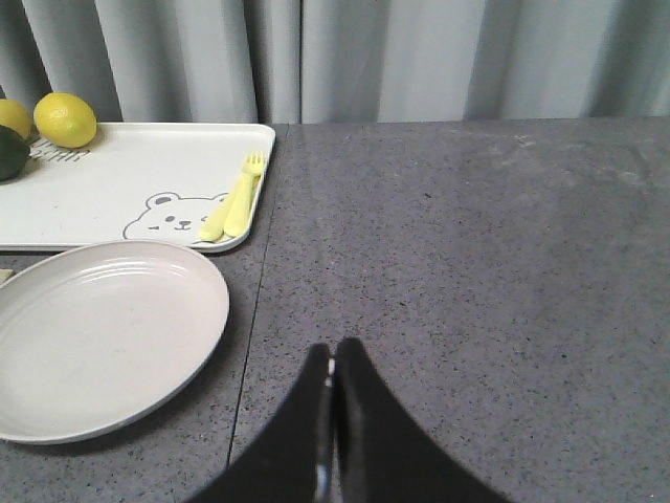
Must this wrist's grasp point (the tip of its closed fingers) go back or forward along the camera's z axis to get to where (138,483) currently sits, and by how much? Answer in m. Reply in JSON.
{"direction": "forward", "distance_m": 0.199}

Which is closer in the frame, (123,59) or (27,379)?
(27,379)

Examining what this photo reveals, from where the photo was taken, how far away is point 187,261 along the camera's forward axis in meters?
0.45

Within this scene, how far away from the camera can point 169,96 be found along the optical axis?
734 millimetres

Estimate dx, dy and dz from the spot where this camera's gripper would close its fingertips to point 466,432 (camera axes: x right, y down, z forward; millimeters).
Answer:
(85, 94, 222)

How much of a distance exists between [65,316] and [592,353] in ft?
1.36

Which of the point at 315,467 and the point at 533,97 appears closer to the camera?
the point at 315,467

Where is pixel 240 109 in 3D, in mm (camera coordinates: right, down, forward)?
(-127, -180, 716)

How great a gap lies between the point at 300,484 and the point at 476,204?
0.52m

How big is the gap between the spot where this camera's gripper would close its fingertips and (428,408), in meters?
0.26

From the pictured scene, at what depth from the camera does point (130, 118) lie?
72.4 centimetres

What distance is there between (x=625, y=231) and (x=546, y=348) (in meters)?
0.19

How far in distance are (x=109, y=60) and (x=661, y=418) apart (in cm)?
74.0

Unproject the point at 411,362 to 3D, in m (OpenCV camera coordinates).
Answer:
(0.060, 0.091, 0.385)

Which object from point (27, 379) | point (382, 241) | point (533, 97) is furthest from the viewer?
point (533, 97)

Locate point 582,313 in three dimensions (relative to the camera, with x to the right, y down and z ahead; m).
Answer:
(0.203, 0.060, 0.422)

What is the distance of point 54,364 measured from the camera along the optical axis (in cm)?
38.9

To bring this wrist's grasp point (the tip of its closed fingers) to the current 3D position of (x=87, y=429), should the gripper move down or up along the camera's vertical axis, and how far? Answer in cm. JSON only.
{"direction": "down", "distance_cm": 8.4}

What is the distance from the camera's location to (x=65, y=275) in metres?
0.46

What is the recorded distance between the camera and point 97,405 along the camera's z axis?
0.36 meters

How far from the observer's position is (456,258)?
48.1cm

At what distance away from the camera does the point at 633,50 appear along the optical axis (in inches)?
27.23

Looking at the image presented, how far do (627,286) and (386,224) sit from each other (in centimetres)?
22.0

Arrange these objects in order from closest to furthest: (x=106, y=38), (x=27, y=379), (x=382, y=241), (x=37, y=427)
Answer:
(x=37, y=427) < (x=27, y=379) < (x=382, y=241) < (x=106, y=38)

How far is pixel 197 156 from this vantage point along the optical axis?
25.22 inches

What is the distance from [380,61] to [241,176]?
0.874 ft

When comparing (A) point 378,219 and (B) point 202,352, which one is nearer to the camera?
(B) point 202,352
